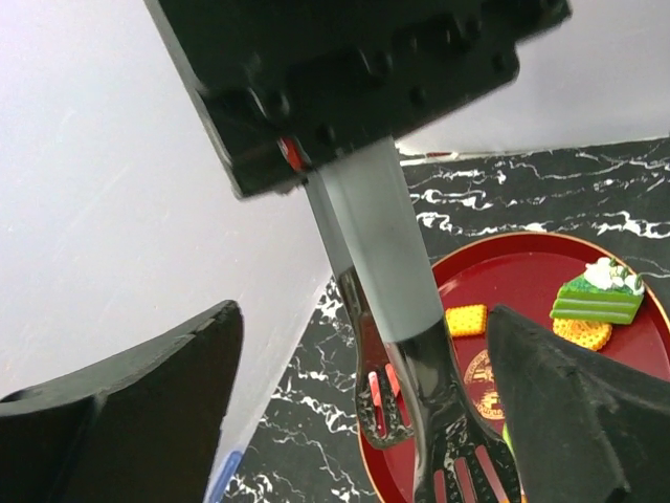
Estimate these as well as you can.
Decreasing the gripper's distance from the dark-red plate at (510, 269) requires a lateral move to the right.
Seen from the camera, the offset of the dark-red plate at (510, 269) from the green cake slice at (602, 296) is 36 mm to the left, 17 mm up and 123 mm forward.
